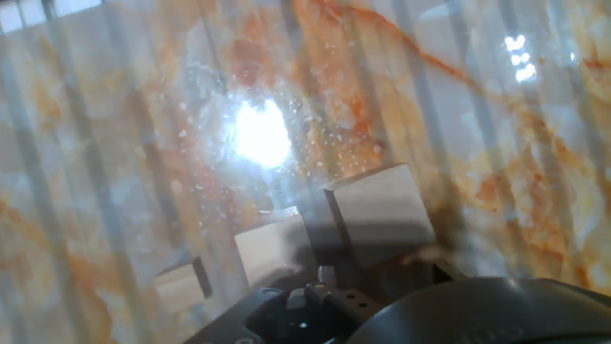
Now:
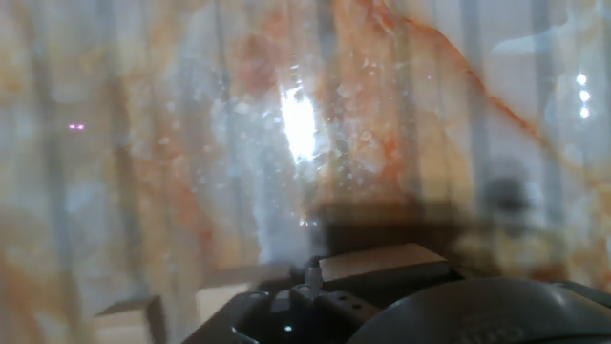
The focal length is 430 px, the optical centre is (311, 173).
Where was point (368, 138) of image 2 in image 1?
[340, 102]
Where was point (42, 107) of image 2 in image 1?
[80, 124]
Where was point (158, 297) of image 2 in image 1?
[198, 257]
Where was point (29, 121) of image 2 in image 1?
[70, 138]
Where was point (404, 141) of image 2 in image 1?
[367, 100]
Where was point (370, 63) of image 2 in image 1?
[330, 45]
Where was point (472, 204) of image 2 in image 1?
[427, 138]
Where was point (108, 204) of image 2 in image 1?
[146, 192]
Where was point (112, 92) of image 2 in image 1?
[134, 103]
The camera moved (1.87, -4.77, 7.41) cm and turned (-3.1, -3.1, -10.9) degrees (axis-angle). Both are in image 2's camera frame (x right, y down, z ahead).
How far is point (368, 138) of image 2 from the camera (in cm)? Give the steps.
Match in image 1: (340, 102)
Lens distortion: small
With the camera's turn undone = (340, 102) rotated by (3.1, 3.1, 10.9) degrees = (379, 87)
Parallax in y = 87 − 138 = -51 px
Pixels from centre = 87 − 173 = -86 px
Depth = (focal length × move down − pixels from centre × move ahead) ÷ parallax = (430 × (-4.77) − (-86) × 7.41) ÷ (-51) = (-2051.1 − (-637.26)) ÷ (-51) = -1413.84 ÷ (-51) = 27.7 cm
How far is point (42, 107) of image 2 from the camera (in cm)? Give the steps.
Match in image 1: (80, 124)
Lens distortion: small
With the camera's turn undone = (80, 124) rotated by (3.1, 3.1, 10.9) degrees = (122, 62)
Parallax in x = 122 − 42 = 80 px
Pixels from centre = 122 − 311 = -189 px
Depth = (focal length × move right − pixels from centre × move ahead) ÷ parallax = (430 × 1.87 − (-189) × 7.41) ÷ 80 = (804.1 − (-1400.49)) ÷ 80 = 2204.59 ÷ 80 = 27.6 cm
